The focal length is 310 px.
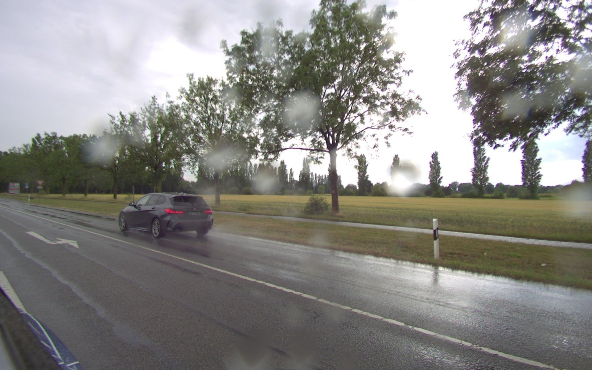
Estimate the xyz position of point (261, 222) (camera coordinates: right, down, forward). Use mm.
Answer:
(-1550, 1962, 16111)

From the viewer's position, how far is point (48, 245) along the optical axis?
26.9 feet

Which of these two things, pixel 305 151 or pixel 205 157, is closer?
pixel 305 151

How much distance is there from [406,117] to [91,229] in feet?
62.1

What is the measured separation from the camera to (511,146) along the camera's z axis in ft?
49.6

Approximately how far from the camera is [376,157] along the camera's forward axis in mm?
22088

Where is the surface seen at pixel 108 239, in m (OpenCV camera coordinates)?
(-5.48, 1.62, 9.22)

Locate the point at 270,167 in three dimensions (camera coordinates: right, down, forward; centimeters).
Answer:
(-167, -124, 2448)

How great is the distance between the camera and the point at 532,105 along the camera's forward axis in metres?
8.99

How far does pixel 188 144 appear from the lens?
1025 inches

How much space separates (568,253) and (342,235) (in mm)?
6375

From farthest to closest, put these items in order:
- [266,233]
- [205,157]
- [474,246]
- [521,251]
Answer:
[205,157]
[266,233]
[474,246]
[521,251]

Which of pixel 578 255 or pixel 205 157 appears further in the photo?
pixel 205 157

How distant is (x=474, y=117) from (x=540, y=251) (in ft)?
23.0

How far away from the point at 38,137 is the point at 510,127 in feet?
263

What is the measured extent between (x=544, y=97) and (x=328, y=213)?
553 inches

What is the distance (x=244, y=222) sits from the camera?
15.9 m

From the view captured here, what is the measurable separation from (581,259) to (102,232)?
47.3 ft

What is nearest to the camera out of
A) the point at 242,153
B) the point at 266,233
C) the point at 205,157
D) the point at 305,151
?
the point at 266,233

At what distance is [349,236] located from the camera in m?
11.1

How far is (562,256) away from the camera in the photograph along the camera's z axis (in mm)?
7669

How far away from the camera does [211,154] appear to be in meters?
28.4
